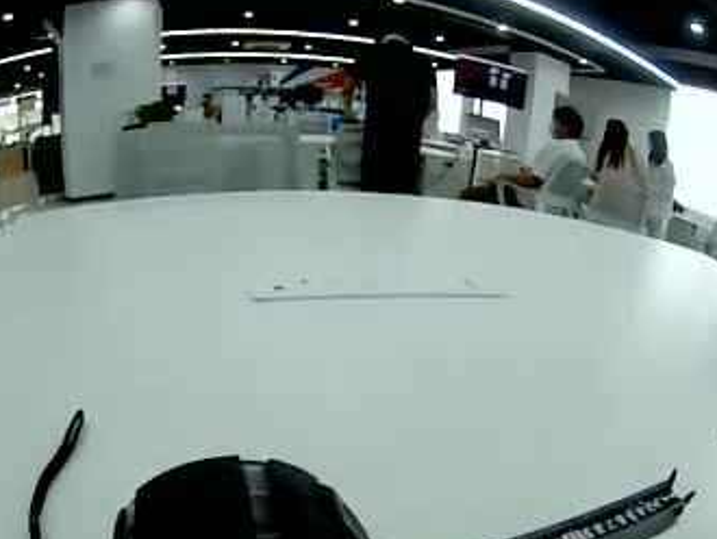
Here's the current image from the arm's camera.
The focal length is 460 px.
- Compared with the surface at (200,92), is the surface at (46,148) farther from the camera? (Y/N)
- N
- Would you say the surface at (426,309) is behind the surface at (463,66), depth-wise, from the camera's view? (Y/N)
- N
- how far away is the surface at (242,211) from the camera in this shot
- 816 mm
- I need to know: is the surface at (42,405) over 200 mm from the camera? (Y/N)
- Y
